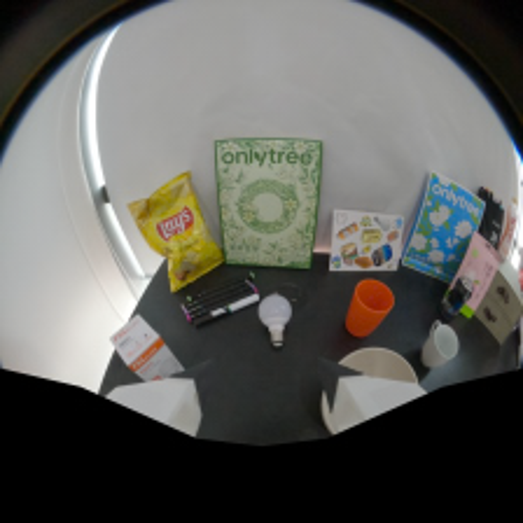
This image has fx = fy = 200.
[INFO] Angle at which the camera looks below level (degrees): 40°
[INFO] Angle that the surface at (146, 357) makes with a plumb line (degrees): 5°
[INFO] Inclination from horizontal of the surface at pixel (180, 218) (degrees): 63°
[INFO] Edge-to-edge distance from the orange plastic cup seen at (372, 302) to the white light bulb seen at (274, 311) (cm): 9.7 centimeters
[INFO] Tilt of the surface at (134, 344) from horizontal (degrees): 3°
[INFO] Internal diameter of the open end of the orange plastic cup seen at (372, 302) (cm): 6.9 centimeters
